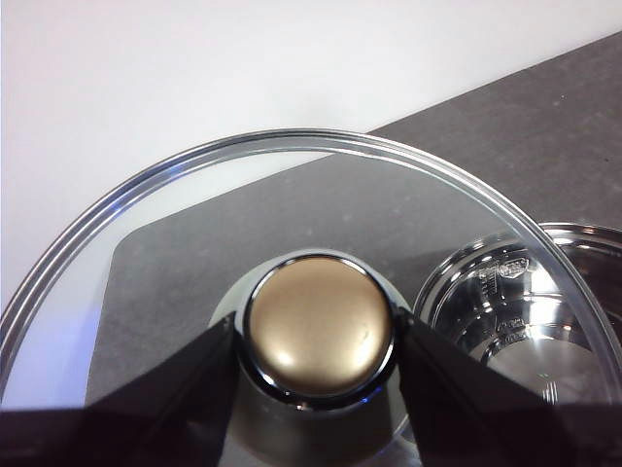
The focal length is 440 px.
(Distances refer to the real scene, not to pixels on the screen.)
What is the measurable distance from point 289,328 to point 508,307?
0.405 m

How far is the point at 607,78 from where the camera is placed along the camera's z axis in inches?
29.40

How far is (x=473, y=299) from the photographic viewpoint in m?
0.435

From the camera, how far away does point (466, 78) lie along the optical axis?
2.666 ft

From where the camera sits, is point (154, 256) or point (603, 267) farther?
point (154, 256)

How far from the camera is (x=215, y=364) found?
10.0 cm

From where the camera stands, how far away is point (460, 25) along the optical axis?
74.4cm

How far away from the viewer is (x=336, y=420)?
10.8 centimetres

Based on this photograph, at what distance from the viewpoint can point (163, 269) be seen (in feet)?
2.538

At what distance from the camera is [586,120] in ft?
2.277

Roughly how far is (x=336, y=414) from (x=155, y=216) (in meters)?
0.836

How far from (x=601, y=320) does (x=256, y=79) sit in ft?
2.221

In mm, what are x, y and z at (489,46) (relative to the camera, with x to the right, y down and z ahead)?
(301, -330, 780)

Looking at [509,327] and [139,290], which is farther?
[139,290]

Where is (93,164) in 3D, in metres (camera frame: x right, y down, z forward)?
(-0.386, -0.119, 0.762)

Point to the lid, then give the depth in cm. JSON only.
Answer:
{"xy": [195, 208], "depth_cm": 87.3}

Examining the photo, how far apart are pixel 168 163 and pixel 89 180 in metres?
0.730

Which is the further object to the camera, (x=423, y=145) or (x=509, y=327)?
(x=423, y=145)

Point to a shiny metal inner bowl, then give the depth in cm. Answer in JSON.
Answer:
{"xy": [525, 311], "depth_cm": 45.8}
